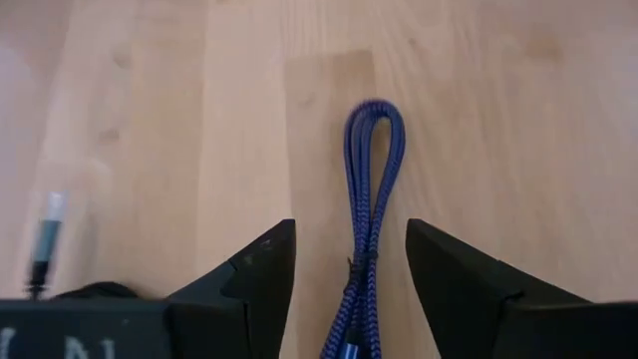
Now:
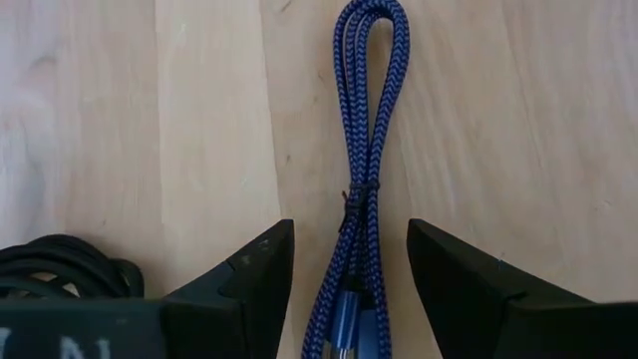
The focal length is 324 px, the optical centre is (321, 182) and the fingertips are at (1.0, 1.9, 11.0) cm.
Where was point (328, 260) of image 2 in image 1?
[333, 316]
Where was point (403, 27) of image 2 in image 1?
[399, 126]
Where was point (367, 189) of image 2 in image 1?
[367, 258]
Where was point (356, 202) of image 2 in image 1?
[358, 268]
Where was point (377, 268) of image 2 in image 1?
[374, 325]
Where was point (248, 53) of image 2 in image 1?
[275, 136]
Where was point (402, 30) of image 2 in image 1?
[398, 131]
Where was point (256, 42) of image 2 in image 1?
[282, 128]
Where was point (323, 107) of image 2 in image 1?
[334, 186]
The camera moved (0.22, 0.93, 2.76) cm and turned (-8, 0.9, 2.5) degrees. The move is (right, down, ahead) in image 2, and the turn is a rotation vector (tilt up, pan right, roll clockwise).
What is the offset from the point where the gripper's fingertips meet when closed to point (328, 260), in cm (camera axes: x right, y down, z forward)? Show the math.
Same point in image 1: (333, 316)
Lens distortion: small
Corrected for the turn = (333, 316) rotated by (8, -0.9, -2.5) degrees = (332, 265)
Disparity in y = 265 - 260 = 5 px, too small to triangulate
Depth: about 11.5 cm
Right of the camera = (x - centre x) * depth / focal length = (328 - 321) * 11.5 / 324 = 0.2 cm
Down from the camera = (y - centre y) * depth / focal length = (260 - 182) * 11.5 / 324 = 2.8 cm
Offset = (right, down, depth) - fingertips = (0.2, 2.8, 11.5) - (1.0, 1.9, 11.0) = (-0.8, 0.9, 0.5) cm
Would closing now pinch that exact spot? yes
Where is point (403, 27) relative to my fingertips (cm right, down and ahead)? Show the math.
Same point in image 1: (399, 126)
Lens distortion: small
Corrected for the turn = (399, 126) rotated by (8, -0.9, -2.5) degrees = (393, 75)
Disparity in y = 75 - 27 = 48 px
Pixels from centre = 75 - 182 = -107 px
Depth = (focal length * move down - pixels from centre * move ahead) / disparity = (324 * 0.93 - (-107) * 2.76) / 48 = (301.32 - (-295.32)) / 48 = 596.64 / 48 = 12.4 cm
Right of the camera = (x - centre x) * depth / focal length = (403 - 321) * 12.4 / 324 = 3.1 cm
Down from the camera = (y - centre y) * depth / focal length = (27 - 182) * 12.4 / 324 = -5.9 cm
Offset = (right, down, depth) - fingertips = (3.1, -5.9, 12.4) - (1.0, 1.9, 11.0) = (2.1, -7.8, 1.4) cm
Would closing now pinch that exact spot? no
